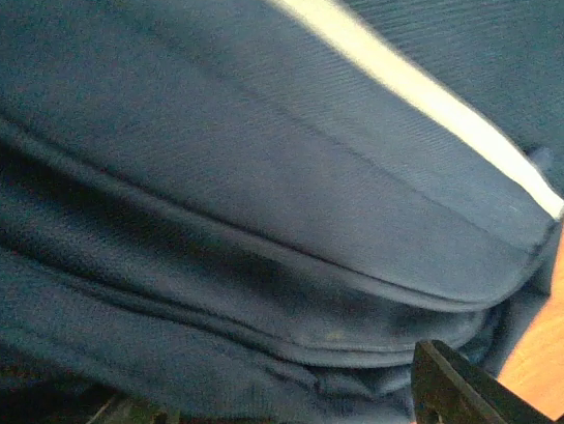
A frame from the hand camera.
1. Which one is more distant from the lens: the surface at (386, 267) or the surface at (195, 153)? Answer in a sentence.
It would be the surface at (386, 267).
2. the depth at the surface at (459, 289)? Tell me briefly.
Close to 14.8 centimetres.
3. Give the 3D distance separating the surface at (19, 168) and the surface at (386, 267). Tell me briefly.
9.9 centimetres or so.
4. Camera-to-surface at (490, 278) range? Answer in a sentence.
It's 16.1 centimetres away.
